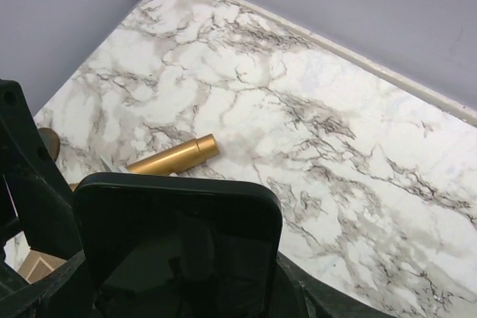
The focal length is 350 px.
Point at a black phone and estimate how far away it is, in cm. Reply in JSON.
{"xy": [181, 249], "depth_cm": 12.2}
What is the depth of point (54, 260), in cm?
44.9
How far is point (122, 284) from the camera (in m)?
0.136
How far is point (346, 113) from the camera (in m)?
0.383
